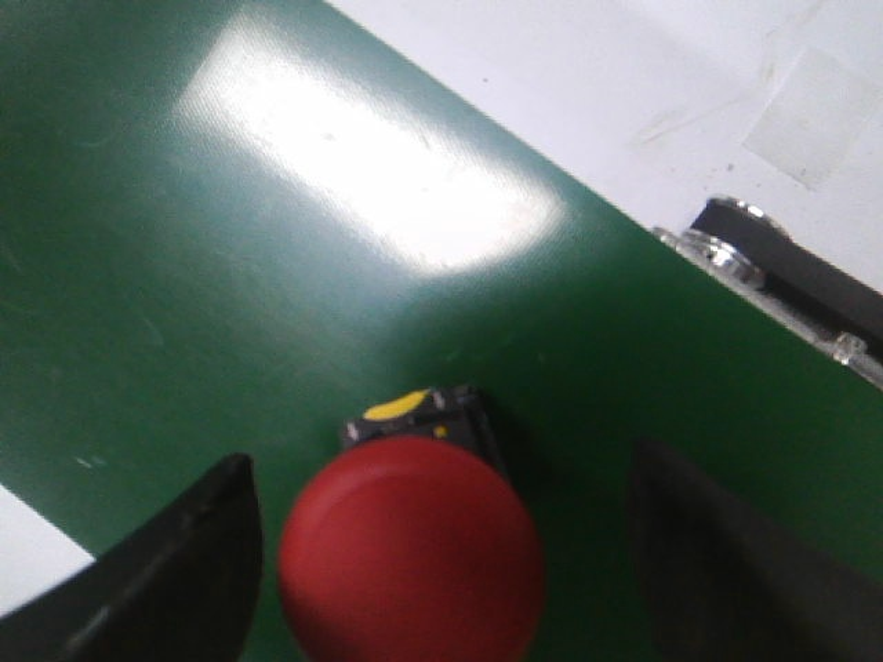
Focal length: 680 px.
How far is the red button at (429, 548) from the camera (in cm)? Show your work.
Physical span ≈ 4.2 cm
Endpoints: (279, 548), (541, 548)
Span in pixels = 541 − 279 = 262 px
Distance from the camera = focal length × physical span / span in pixels = 680 × 4.2 / 262 = 10.9 cm
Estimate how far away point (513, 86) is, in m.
0.238
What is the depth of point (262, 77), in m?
0.169
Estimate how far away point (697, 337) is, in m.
0.162
